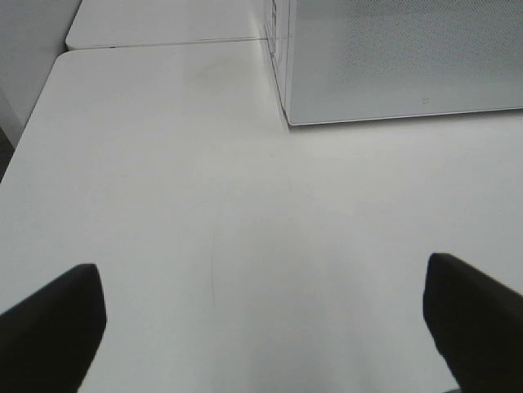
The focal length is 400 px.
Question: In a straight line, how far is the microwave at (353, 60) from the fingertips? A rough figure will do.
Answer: around 16 in

